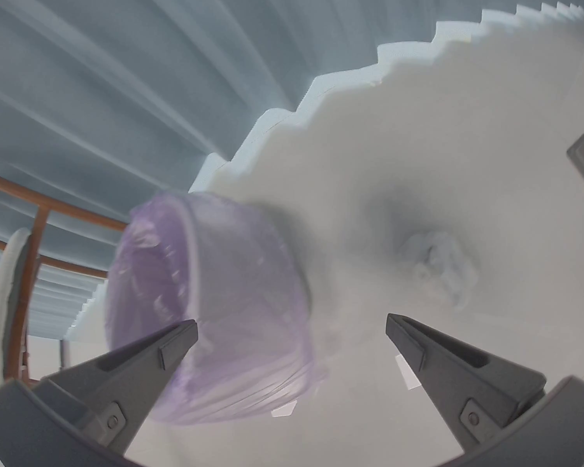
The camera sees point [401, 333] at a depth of 8.1 cm.
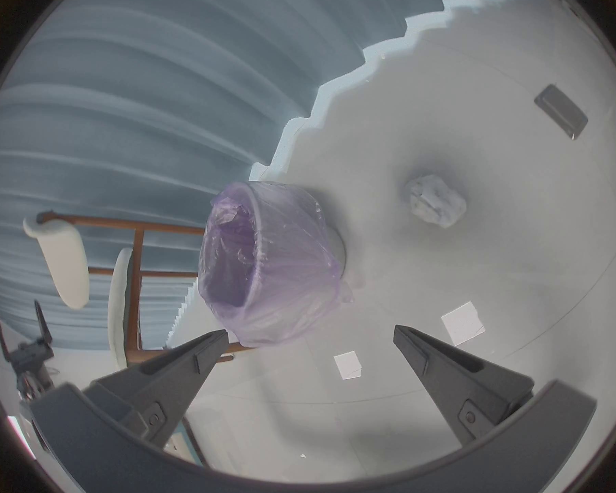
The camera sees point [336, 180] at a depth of 42.6 cm.
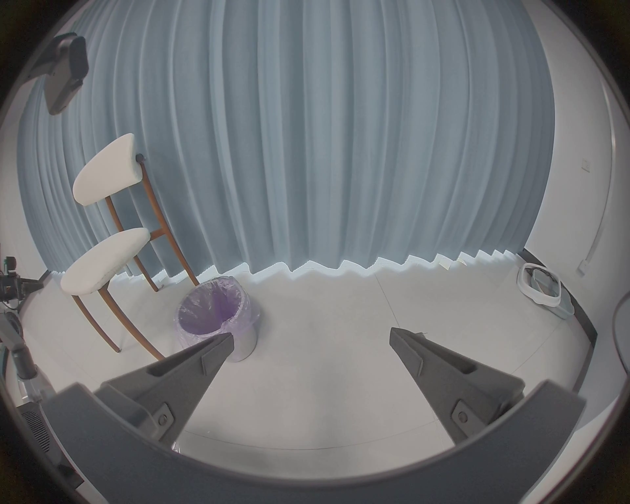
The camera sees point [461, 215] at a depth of 69.3 cm.
